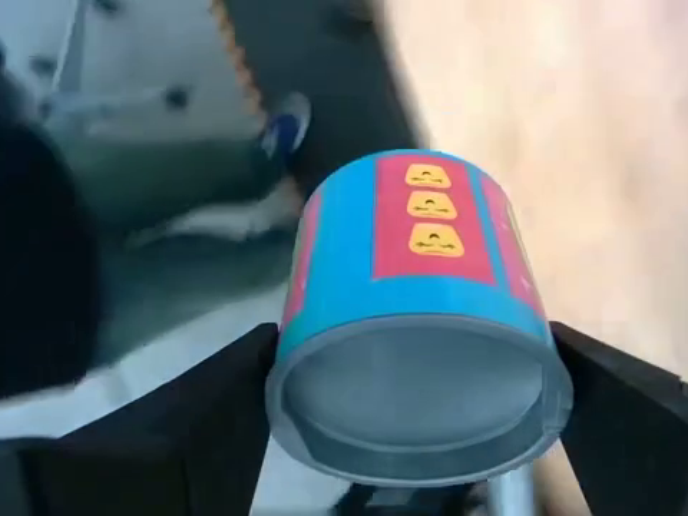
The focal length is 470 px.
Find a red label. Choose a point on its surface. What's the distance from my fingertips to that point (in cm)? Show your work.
Where the fingertips would meet: pixel (416, 341), depth ~ 10.9 cm
Red label: pixel (430, 268), depth ~ 8.1 cm
Forward = object depth - fingertip depth = 8.1 - 10.9 = -2.8 cm
Right of the fingertips ~ 0.0 cm
Down from the fingertips ~ -1.7 cm
Straight-line distance = sqrt(forward**2 + right**2 + down**2) = sqrt((-2.8)**2 + 0.0**2 + (-1.7)**2) = 3.3 cm
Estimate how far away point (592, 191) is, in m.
0.292
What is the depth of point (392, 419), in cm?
10.8
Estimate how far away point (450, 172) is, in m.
0.107
